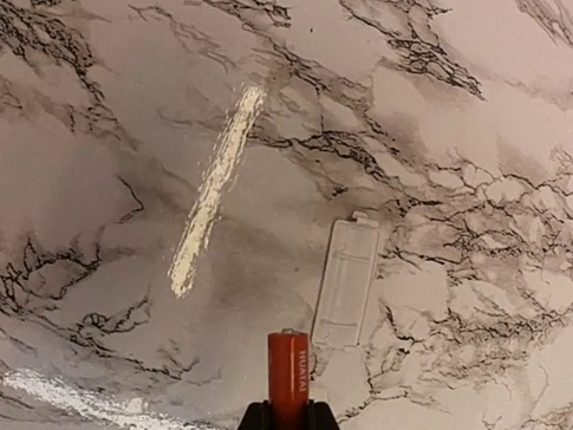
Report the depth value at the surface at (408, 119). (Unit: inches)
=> approximately 7.4 in
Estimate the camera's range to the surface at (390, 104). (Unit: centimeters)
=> approximately 18.5 cm
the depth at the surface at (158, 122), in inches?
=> approximately 5.9 in
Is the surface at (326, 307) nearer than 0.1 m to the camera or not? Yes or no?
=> no
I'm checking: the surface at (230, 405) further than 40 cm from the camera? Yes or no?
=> no
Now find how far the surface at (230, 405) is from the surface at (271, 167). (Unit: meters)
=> approximately 0.102 m
